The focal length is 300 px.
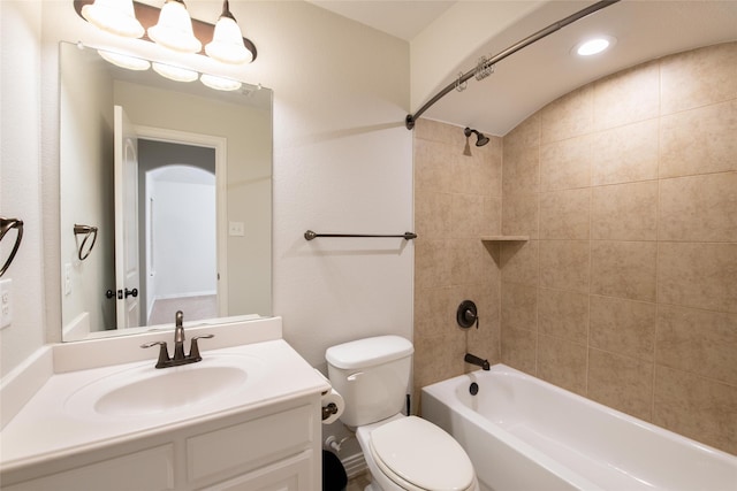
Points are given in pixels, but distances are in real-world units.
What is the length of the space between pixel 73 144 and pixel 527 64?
202 centimetres

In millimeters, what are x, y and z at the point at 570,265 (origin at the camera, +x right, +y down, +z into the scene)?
(1213, 118, 1827)

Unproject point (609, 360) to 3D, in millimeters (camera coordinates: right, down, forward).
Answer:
(1317, 629, 1662)

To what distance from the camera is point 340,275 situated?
1.63m

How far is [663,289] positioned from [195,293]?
2.18 metres

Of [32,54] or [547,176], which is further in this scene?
[547,176]

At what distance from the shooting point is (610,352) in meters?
1.66

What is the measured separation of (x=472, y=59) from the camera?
4.83ft

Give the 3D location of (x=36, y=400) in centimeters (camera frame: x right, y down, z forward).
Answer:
(-96, 45, 88)

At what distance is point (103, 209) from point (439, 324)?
1803 millimetres

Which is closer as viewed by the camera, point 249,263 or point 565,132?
point 249,263

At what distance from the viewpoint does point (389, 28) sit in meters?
1.71

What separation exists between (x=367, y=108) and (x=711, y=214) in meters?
1.67

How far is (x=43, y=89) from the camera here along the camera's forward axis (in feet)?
3.42

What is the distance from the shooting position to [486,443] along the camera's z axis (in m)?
1.45

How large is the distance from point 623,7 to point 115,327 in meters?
2.32

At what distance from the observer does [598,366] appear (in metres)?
1.71

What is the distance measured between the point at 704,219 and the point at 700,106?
1.65 feet

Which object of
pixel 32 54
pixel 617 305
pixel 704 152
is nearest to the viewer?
pixel 32 54

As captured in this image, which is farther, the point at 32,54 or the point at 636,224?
the point at 636,224

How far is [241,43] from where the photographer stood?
121cm

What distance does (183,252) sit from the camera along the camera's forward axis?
4.36 feet

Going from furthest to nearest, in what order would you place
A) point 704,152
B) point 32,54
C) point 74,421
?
point 704,152
point 32,54
point 74,421
